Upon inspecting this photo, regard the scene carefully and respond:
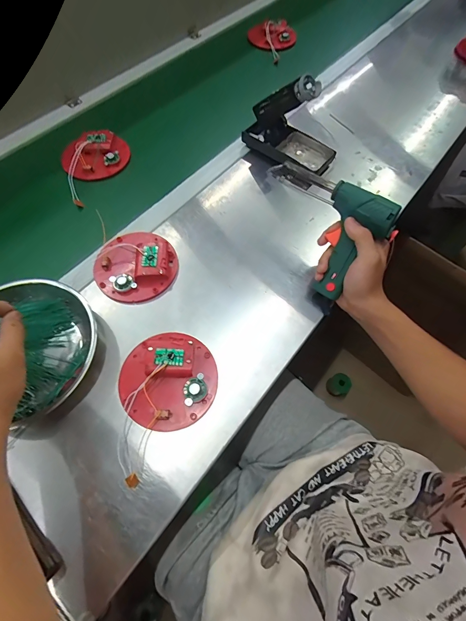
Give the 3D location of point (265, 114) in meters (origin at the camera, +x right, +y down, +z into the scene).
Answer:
(0.059, -0.359, 0.557)

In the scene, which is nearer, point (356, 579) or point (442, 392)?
point (356, 579)

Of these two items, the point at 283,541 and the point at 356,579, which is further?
the point at 283,541

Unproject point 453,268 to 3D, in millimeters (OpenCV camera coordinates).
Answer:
(676, -130, 931)

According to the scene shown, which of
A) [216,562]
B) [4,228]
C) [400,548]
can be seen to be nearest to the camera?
[400,548]

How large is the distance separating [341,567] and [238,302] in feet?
1.005

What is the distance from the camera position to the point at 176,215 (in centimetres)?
52.0

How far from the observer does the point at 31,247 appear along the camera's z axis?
544 mm

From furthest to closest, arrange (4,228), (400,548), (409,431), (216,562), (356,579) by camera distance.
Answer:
(409,431)
(4,228)
(216,562)
(400,548)
(356,579)

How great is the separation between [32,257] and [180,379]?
0.380 meters

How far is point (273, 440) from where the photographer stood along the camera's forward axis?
475mm

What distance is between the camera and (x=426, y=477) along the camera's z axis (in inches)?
12.74

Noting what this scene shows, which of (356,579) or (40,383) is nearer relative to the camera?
(356,579)

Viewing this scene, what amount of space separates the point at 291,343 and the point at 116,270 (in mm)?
283

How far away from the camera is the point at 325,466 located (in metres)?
0.419

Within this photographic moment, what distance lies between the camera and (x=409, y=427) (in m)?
0.994

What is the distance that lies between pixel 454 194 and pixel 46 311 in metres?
1.066

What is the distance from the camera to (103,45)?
0.709 m

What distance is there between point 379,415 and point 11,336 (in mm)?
1088

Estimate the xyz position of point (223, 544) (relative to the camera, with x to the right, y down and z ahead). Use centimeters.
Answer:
(-1.2, 29.7, 38.6)

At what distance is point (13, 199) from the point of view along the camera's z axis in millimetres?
545

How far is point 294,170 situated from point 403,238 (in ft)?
2.249

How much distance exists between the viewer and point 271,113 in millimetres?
549
